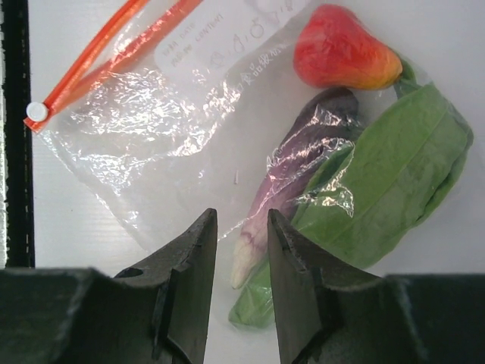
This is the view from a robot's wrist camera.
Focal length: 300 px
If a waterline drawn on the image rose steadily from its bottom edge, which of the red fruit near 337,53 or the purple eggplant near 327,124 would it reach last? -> the red fruit
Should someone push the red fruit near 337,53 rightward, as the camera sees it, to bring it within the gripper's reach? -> no
